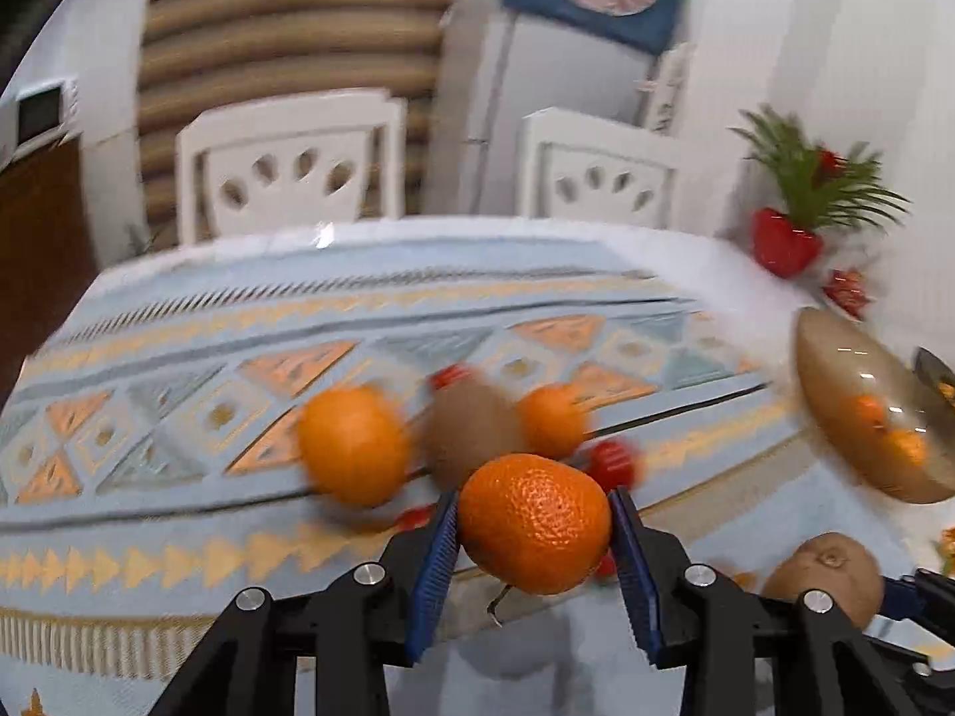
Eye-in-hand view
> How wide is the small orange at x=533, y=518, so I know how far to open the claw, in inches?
1.7 inches.
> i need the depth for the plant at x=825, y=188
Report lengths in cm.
53.3 centimetres.
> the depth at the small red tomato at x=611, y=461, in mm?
206 millimetres.
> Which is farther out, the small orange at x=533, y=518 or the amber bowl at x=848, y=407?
The amber bowl.
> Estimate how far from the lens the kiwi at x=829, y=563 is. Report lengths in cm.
11.6 centimetres.
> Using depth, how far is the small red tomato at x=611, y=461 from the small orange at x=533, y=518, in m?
0.116 metres.
